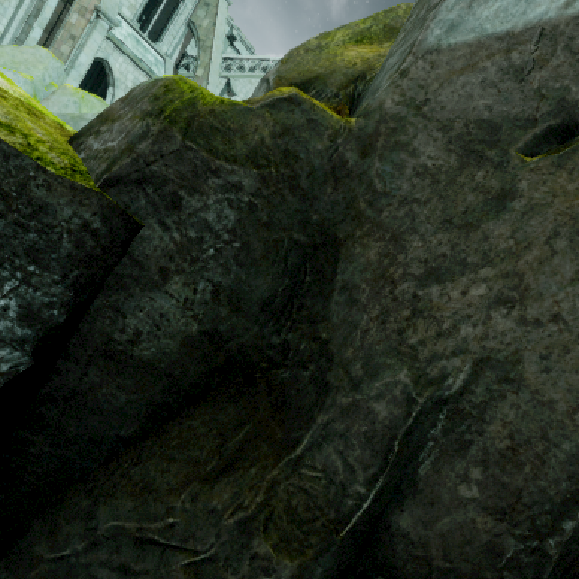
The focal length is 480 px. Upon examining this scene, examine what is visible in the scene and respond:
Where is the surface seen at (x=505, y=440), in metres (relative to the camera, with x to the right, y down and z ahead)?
(0.95, 0.66, 1.96)

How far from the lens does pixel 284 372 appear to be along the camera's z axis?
8.81 feet

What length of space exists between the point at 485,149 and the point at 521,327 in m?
0.94

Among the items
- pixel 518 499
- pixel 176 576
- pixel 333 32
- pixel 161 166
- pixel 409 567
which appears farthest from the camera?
pixel 333 32

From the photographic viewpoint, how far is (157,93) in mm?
2823

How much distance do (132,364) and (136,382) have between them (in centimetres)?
11

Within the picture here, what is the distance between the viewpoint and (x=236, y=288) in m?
2.73

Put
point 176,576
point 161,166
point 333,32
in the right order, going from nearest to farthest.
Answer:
point 176,576 → point 161,166 → point 333,32

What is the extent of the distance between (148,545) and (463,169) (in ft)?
8.14

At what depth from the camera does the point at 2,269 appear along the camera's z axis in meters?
2.44

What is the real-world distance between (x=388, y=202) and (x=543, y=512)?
1632 mm

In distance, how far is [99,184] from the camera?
2.61 metres

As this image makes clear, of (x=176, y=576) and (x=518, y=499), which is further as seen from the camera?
(x=176, y=576)

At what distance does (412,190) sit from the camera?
8.14ft

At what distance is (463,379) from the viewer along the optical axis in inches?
81.1

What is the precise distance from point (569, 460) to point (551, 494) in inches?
6.5

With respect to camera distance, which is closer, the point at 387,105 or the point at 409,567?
the point at 409,567

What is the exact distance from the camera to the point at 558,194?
2.17 meters

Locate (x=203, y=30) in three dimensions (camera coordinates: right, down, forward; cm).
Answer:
(-465, -1416, 2943)

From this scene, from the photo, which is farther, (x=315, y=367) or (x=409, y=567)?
(x=315, y=367)

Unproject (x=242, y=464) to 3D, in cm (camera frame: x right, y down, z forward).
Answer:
(-24, 90, 236)

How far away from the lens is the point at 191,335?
2.75 m

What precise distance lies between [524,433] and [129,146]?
92.8 inches
